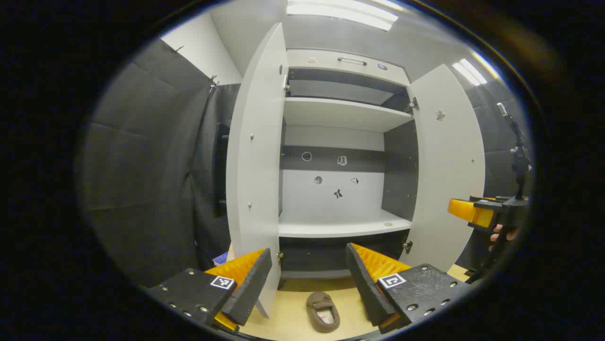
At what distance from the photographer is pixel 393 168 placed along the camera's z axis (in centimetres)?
59.6

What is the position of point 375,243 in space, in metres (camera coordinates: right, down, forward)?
(0.355, 0.400, 0.606)

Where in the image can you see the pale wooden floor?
(293, 312)

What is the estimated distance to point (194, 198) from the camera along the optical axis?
2.799ft

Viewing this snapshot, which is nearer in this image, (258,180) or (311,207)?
(258,180)

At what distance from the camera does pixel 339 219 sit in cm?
53.3

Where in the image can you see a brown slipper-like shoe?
(323, 311)

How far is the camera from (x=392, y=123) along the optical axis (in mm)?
552

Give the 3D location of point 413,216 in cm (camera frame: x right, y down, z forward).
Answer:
(39.7, 18.2, 41.5)

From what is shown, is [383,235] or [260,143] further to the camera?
[383,235]

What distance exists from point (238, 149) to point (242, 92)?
3.58 inches

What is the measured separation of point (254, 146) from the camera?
8.12 inches

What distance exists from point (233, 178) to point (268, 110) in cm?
18.6

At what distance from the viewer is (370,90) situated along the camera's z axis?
568mm

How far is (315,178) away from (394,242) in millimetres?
480

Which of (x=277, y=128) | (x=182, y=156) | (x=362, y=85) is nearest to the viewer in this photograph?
(x=277, y=128)

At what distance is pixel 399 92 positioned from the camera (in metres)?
0.51

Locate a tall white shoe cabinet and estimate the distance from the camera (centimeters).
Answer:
(341,142), 67.1 centimeters

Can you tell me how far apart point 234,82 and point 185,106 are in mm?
1431

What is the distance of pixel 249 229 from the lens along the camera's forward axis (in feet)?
0.59
